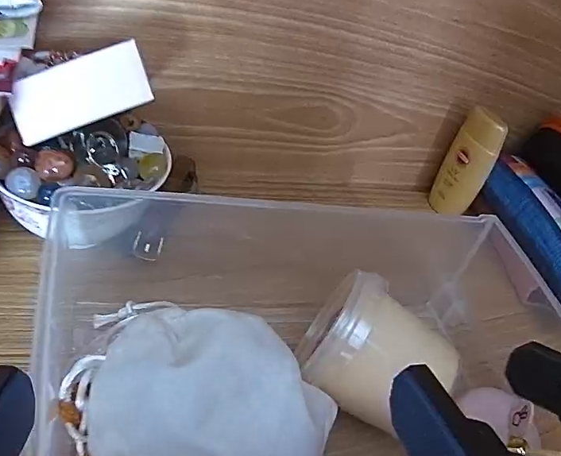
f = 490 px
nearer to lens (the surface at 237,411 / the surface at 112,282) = The surface at 237,411.
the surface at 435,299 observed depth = 325 millimetres.
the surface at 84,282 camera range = 248 millimetres.
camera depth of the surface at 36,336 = 142 millimetres.
